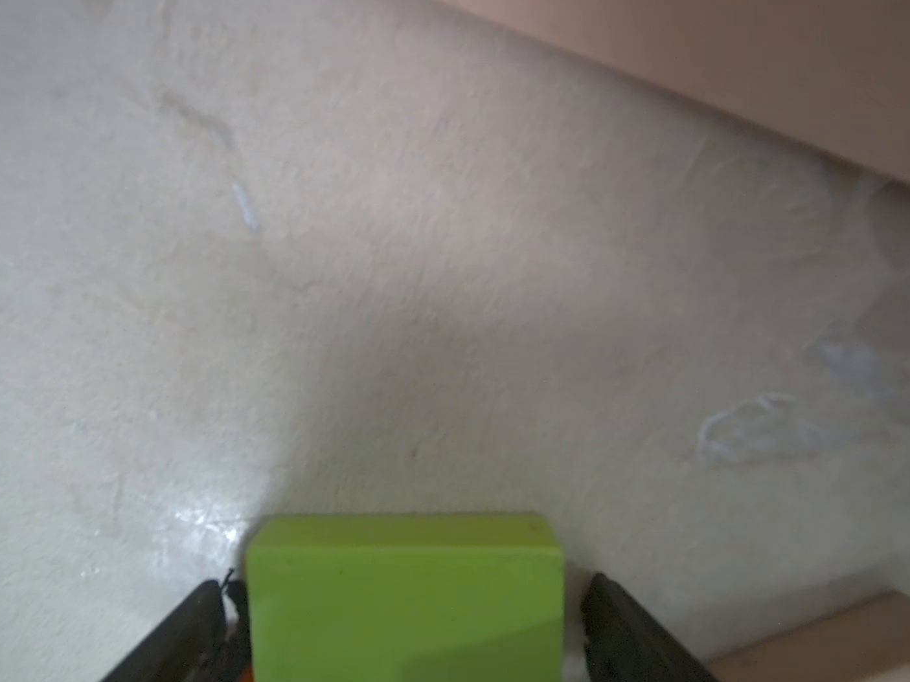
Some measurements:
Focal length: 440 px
Q1. To line the hand up with the green block near (396,605), how far left or right, and how far up or down in m?
A1. That's 0.003 metres to the left and 0.012 metres up.

Q2. Estimate the distance between the camera and the green block near (396,605). [m]
A2. It's 0.085 metres away.

